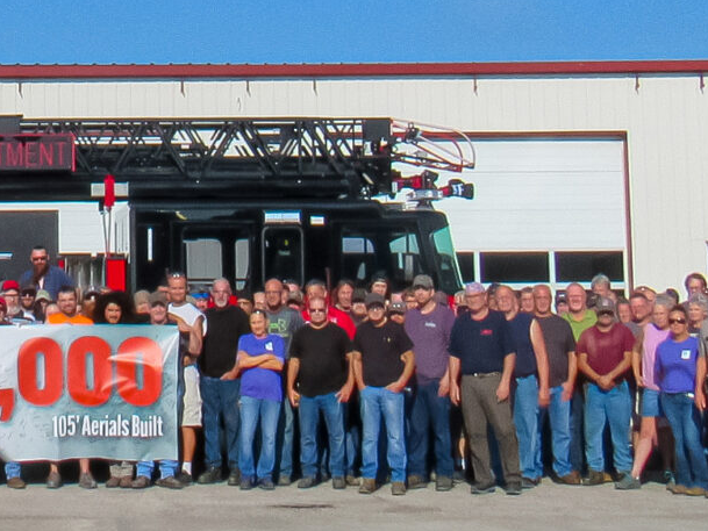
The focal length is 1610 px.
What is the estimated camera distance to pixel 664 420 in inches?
541

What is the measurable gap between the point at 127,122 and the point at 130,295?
4811 millimetres

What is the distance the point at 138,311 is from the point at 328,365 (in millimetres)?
1728

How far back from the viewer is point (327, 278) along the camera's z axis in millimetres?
16754

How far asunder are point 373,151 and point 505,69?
26.5 feet

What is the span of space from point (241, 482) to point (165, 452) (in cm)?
66

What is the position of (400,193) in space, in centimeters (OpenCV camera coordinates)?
(52, -87, 1996)

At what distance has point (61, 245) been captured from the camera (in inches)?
724

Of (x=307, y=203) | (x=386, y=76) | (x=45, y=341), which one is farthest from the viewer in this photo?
(x=386, y=76)

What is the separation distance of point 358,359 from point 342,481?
3.42 feet

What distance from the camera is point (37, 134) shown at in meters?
18.0

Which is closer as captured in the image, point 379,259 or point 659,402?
point 659,402

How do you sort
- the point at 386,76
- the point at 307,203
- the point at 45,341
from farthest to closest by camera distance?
the point at 386,76 > the point at 307,203 > the point at 45,341

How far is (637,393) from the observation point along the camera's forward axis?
46.1 ft

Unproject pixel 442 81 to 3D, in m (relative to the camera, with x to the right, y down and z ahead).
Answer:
(1.33, -2.88, 25.93)

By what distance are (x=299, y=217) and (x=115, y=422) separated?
4.24 meters

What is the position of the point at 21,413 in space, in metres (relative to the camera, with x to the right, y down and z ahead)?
(-2.74, 1.24, 13.22)

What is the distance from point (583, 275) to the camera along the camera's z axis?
2649 cm

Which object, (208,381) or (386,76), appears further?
(386,76)

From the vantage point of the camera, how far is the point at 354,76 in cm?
2551

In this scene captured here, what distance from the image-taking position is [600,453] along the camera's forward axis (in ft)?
46.0

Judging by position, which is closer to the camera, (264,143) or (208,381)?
(208,381)

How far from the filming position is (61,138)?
1793 cm
